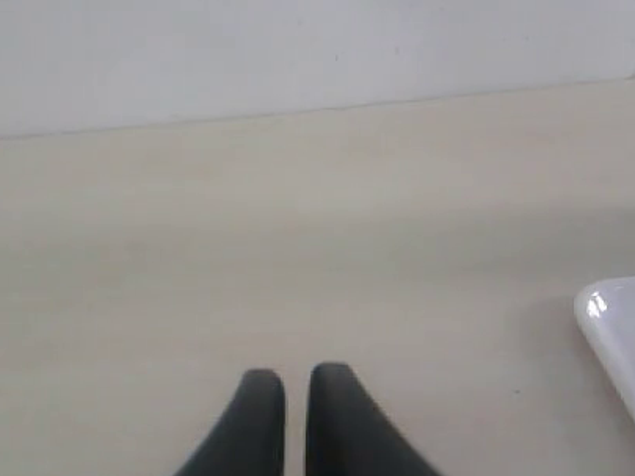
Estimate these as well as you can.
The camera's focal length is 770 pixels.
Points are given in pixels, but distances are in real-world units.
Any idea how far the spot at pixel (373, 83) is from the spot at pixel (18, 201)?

~29.9 cm

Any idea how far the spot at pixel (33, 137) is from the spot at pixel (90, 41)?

~9.9 cm

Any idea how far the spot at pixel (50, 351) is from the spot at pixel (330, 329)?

~14.6 cm

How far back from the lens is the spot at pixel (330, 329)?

~40.5 cm

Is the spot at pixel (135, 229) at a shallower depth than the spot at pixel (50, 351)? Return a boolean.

false

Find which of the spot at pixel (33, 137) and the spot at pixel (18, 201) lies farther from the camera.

the spot at pixel (33, 137)

